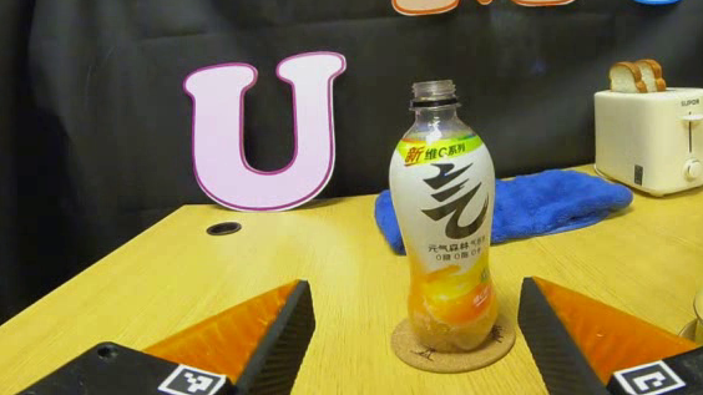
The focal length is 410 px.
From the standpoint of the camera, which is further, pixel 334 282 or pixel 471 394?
pixel 334 282

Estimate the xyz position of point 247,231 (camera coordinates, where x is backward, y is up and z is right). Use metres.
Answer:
(-0.554, -0.058, -0.147)

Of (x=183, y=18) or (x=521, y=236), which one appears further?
(x=183, y=18)

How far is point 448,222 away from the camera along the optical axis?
0.656 feet

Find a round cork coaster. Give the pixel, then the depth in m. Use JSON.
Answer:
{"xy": [454, 363], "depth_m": 0.243}

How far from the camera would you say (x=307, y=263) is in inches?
17.39

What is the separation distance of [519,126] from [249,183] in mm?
474

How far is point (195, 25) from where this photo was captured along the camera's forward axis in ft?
1.925

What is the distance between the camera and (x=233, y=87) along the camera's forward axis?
2.048 ft

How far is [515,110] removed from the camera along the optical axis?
2.064ft

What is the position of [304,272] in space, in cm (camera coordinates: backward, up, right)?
(-41.9, -9.2, -5.1)

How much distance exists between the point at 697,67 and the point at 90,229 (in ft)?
4.076

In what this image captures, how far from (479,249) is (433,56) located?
1.616ft

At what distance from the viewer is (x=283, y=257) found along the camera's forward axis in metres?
0.460

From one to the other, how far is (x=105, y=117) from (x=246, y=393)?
674mm

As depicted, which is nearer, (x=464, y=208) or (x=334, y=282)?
(x=464, y=208)

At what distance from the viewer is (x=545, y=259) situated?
35.8 centimetres

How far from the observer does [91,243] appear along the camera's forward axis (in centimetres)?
64.6

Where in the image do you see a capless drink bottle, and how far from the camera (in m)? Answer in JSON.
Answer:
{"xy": [444, 217], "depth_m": 0.199}
